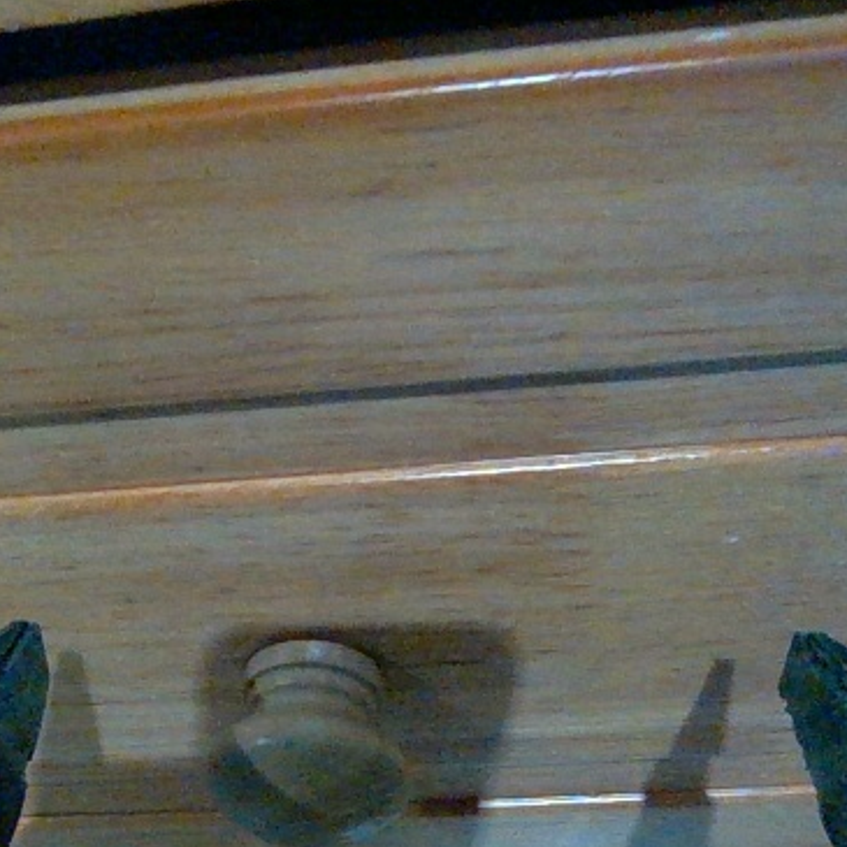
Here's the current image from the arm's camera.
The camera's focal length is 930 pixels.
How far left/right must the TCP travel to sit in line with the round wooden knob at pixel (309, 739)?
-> left 0.4in
